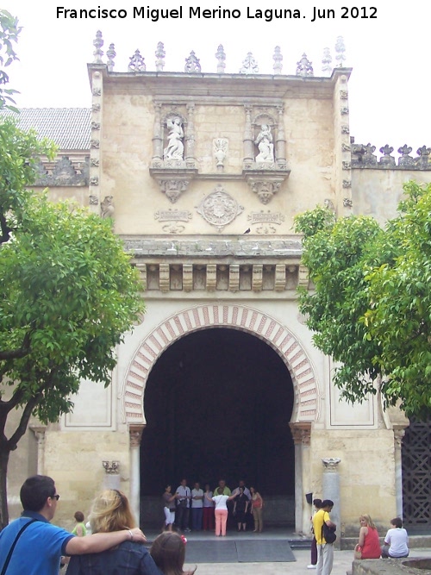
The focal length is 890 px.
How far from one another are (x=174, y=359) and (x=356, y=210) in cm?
619

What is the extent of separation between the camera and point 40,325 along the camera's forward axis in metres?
10.4

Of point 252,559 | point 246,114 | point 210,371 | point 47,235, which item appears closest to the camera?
point 47,235

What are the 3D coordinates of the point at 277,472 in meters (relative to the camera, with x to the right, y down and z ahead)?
(1.52, 4.50, 21.50)

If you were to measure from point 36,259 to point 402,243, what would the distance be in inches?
165

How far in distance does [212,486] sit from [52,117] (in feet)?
62.4

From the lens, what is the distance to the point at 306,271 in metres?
17.1

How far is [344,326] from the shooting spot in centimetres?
1195

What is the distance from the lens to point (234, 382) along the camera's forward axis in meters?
21.9

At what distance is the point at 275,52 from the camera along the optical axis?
18.5 metres

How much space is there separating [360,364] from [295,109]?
26.8 ft

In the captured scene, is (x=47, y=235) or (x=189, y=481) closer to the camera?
(x=47, y=235)

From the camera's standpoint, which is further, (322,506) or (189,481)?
(189,481)

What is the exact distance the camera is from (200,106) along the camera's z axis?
1842cm

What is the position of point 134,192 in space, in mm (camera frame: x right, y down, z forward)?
(-1656, -1927, 18000)

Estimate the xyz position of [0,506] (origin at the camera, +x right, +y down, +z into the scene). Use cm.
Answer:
(-265, 270, 1093)

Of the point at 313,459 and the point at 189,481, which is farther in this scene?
the point at 189,481

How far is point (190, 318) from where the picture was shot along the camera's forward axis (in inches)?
680

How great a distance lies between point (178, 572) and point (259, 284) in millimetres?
12755

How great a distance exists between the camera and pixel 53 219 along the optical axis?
10812 mm

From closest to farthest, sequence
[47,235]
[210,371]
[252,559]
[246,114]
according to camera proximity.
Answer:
[47,235] → [252,559] → [246,114] → [210,371]

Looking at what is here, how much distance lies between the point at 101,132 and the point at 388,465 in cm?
870

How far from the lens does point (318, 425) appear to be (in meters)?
17.0
